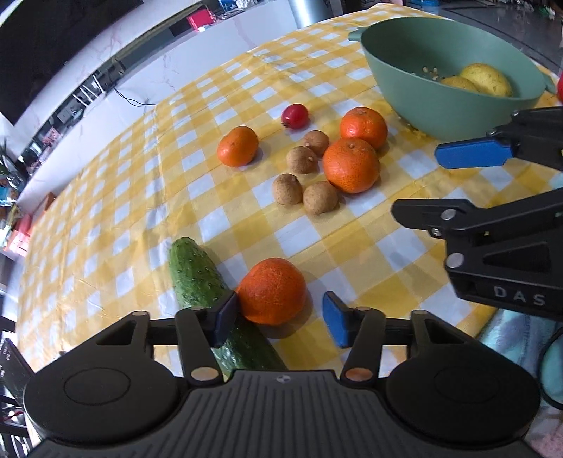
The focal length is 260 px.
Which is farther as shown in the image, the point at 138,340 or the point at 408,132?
the point at 408,132

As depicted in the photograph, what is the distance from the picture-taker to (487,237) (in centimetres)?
8.1

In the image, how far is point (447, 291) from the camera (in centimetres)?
15.5

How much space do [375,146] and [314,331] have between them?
15.9 cm

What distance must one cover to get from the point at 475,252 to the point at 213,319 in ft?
0.35

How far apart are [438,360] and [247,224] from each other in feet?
0.64

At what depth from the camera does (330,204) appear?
0.20m

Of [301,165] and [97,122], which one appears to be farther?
[97,122]

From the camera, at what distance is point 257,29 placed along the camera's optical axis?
128.4 cm

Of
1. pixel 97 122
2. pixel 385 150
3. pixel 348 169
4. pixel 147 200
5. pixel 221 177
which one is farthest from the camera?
pixel 97 122

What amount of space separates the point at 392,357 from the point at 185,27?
2.00 m

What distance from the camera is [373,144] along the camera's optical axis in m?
0.21

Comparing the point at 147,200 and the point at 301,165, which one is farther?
the point at 147,200

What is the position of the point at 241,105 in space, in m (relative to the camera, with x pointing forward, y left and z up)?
(0.337, 0.058, 0.184)

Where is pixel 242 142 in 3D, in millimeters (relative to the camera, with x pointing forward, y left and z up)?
(245, 40, 91)

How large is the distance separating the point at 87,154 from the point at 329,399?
192.4cm

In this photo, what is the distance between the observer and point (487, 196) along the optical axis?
0.563 ft

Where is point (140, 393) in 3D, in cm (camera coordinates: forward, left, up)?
(4.7, 3.4, -3.8)

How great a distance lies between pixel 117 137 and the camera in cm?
44.7

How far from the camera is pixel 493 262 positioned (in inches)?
2.73

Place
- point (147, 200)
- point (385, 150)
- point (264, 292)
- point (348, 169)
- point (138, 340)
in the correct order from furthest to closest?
point (147, 200) > point (385, 150) > point (348, 169) > point (264, 292) > point (138, 340)

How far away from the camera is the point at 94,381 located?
1.84 inches
